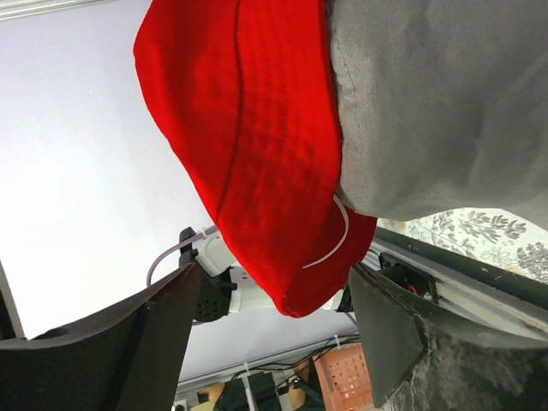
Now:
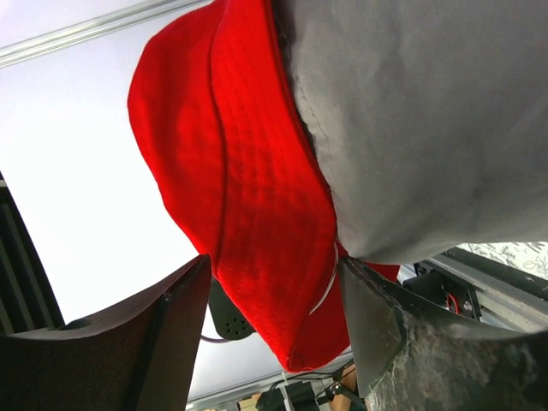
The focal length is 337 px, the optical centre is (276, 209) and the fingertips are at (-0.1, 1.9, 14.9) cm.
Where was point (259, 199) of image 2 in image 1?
[268, 150]
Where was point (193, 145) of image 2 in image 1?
[209, 92]
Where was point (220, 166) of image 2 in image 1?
[235, 115]
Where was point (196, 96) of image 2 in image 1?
[218, 46]
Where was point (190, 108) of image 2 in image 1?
[210, 57]
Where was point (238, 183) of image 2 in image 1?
[250, 133]
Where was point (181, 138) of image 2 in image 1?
[196, 84]
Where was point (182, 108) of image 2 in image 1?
[201, 56]
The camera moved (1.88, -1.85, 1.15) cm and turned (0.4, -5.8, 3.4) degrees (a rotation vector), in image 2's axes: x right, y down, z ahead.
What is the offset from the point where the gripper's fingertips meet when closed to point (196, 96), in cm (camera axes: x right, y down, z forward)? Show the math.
Match in image 1: (218, 46)
Lens distortion: small
Without the rotation = (218, 46) rotated by (-0.4, 5.8, -3.4) degrees = (243, 54)
Disparity in x = 243 - 196 = 47 px
Pixels from centre = 243 - 276 = -33 px
Depth = (focal length * move right - pixels from centre * move ahead) / disparity = (337 * 1.88 - (-33) * 1.15) / 47 = (633.56 - (-37.95)) / 47 = 671.51 / 47 = 14.3 cm
Right of the camera = (x - centre x) * depth / focal length = (196 - 276) * 14.3 / 337 = -3.4 cm
Down from the camera = (y - centre y) * depth / focal length = (96 - 209) * 14.3 / 337 = -4.8 cm
From the fingertips = (right, down, depth) - fingertips = (-3.4, -4.8, 14.3) - (-0.1, 1.9, 14.9) = (-3.3, -6.7, -0.6) cm
Between the fingers? no
